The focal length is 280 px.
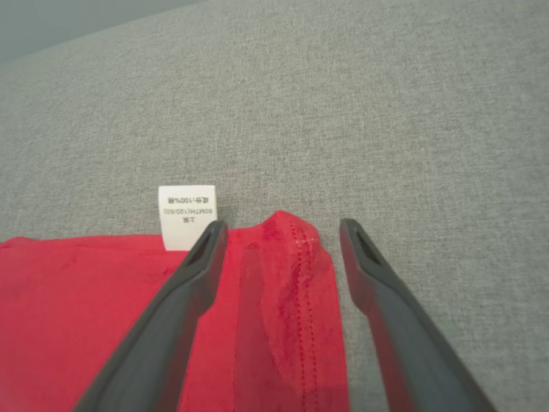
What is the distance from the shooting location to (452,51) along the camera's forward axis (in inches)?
6.06

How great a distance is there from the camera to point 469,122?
13.6 centimetres

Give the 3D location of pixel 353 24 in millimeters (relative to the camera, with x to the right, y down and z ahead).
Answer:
(51, -117, 180)

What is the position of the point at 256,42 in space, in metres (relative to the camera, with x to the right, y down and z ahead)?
(-0.013, -0.113, 0.193)

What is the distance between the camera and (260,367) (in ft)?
0.379

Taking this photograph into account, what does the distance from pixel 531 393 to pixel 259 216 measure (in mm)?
126

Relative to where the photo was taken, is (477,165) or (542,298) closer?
(542,298)

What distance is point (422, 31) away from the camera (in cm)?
16.5

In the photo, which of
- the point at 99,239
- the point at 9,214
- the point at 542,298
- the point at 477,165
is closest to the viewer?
the point at 542,298

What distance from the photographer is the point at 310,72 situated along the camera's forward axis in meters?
0.170

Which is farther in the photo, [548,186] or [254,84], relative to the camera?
[254,84]

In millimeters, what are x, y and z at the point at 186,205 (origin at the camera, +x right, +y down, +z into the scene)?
(-40, 0, 126)

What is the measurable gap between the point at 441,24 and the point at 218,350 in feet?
0.705

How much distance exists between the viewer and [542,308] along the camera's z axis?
0.105 metres

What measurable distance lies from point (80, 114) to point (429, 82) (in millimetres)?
235

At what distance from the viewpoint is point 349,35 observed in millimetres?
176

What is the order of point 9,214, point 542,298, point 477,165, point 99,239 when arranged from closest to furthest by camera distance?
point 542,298
point 477,165
point 99,239
point 9,214

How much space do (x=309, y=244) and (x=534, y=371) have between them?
0.094 m

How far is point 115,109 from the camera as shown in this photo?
19.8cm

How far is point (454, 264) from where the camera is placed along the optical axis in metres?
0.117

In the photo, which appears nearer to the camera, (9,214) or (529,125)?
(529,125)

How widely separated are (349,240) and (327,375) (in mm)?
58

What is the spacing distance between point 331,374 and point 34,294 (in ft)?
0.558
